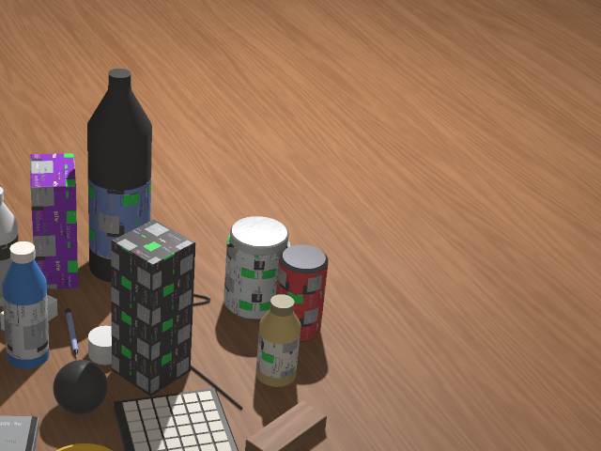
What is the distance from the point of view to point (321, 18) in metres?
2.610

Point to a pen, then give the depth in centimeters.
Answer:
(71, 331), 158.0 centimeters

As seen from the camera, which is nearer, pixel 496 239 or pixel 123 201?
pixel 123 201

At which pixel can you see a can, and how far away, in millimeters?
(304, 286), 1557 millimeters

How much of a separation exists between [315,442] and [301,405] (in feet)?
0.166

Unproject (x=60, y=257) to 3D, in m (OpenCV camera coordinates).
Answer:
(-0.335, 0.045, 1.644)

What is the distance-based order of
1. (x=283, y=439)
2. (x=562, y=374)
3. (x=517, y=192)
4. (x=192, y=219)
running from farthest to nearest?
(x=517, y=192)
(x=192, y=219)
(x=562, y=374)
(x=283, y=439)

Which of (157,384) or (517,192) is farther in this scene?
(517,192)

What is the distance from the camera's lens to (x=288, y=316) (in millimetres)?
1488

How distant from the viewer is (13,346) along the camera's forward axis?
1502 mm

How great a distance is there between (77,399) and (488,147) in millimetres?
1017

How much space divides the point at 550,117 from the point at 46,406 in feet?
4.006

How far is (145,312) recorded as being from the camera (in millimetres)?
1431

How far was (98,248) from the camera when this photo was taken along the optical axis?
1.673 metres

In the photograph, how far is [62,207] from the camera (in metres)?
1.601

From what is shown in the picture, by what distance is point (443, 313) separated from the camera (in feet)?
5.570

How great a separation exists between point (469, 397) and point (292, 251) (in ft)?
0.994

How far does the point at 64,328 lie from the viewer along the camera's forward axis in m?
1.596

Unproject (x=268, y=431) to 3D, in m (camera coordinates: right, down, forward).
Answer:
(-0.039, 0.250, 1.423)
